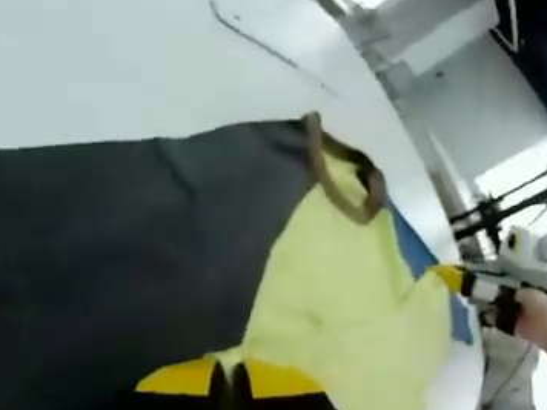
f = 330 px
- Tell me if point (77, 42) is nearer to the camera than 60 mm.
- No
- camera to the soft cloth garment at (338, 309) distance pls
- 199 mm
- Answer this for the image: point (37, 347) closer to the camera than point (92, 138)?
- Yes
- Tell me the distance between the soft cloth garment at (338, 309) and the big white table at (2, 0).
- 283 mm
